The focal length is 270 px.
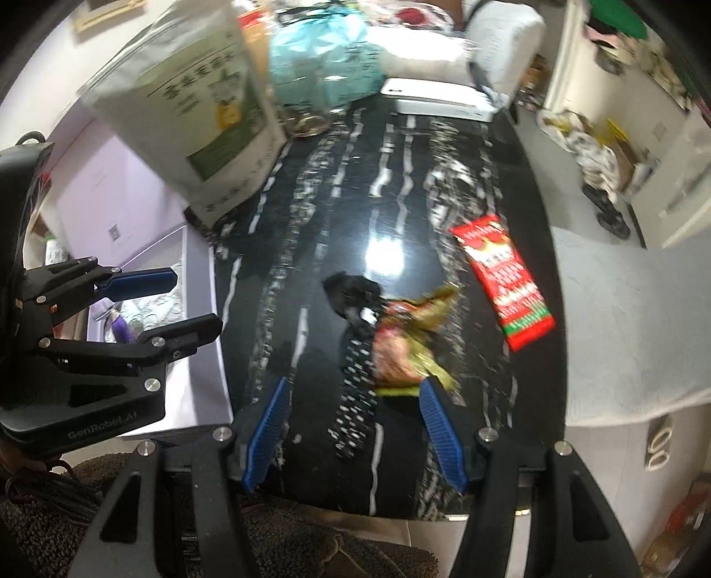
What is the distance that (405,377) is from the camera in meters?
0.194

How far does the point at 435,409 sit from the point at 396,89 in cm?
47.1

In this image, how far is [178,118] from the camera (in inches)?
7.73

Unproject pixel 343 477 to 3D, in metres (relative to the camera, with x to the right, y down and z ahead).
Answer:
(-0.007, 0.150, 0.221)

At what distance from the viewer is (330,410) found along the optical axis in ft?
0.800

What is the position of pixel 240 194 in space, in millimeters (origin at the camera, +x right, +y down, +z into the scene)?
(-154, -165, 333)

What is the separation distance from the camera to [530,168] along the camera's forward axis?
0.291 meters

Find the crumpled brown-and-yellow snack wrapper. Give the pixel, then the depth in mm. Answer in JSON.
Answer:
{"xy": [405, 347], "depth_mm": 197}

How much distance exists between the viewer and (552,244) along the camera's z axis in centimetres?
25.4

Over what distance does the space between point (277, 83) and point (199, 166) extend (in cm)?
19.0

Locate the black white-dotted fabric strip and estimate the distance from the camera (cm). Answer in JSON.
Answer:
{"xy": [356, 378], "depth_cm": 22.8}

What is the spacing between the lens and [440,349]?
24.4 centimetres

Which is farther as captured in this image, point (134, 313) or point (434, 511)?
point (134, 313)

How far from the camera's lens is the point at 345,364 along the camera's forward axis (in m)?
0.235

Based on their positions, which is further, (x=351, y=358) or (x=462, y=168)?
(x=462, y=168)

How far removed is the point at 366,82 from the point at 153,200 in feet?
1.306

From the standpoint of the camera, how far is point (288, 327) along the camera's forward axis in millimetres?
277

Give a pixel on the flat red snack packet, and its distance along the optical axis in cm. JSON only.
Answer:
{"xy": [505, 285], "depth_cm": 24.3}

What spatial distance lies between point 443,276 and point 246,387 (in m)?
0.232

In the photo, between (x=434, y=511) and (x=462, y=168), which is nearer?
(x=434, y=511)
